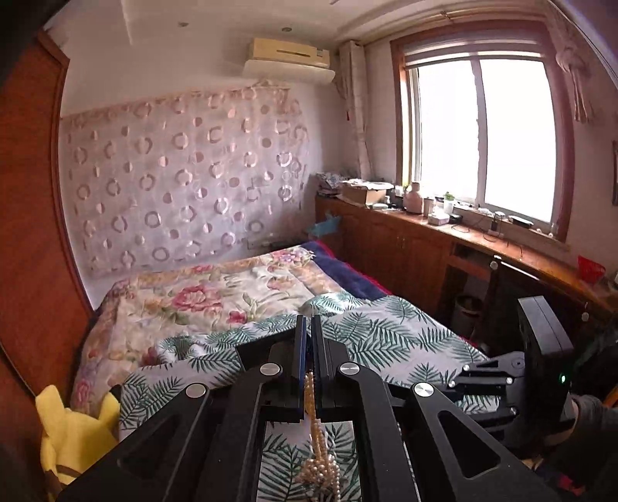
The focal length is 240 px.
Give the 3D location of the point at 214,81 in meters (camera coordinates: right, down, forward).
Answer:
(-0.805, -1.561, 1.478)

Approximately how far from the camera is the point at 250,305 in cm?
105.2

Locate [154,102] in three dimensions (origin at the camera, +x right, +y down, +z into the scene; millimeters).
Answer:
(-1264, -1315, 1305)

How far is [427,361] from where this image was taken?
15.27 inches

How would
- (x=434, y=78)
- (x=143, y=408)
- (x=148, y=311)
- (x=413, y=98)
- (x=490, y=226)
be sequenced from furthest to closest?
(x=413, y=98) → (x=434, y=78) → (x=490, y=226) → (x=148, y=311) → (x=143, y=408)

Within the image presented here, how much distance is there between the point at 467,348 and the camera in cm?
39.9

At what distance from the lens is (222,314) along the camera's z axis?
3.200 feet

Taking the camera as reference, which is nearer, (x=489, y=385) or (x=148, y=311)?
(x=489, y=385)

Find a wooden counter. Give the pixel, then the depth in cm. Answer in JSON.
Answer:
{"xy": [482, 247], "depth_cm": 104.4}

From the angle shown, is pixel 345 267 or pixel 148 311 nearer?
pixel 148 311

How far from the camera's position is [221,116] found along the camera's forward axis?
1.641 meters

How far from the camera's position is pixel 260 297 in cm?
112.0

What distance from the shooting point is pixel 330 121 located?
212.9 cm

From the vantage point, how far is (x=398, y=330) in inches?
18.76

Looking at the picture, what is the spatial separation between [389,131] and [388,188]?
0.557 metres

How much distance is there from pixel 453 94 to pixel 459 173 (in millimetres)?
691

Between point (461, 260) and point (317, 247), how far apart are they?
957mm

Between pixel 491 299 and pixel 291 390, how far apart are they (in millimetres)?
919

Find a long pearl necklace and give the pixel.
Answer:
(318,455)
